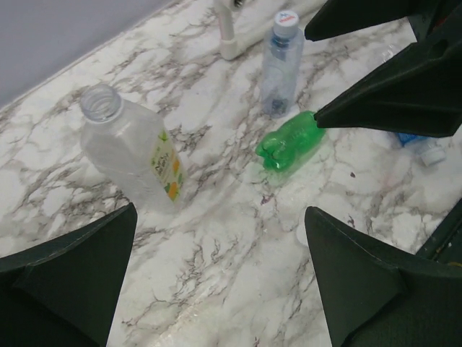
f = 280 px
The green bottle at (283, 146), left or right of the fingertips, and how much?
right 81 mm

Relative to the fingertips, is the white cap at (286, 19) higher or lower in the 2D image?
higher

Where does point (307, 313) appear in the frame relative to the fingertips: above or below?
below

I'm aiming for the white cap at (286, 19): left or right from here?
right

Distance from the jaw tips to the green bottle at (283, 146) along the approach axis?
222 mm

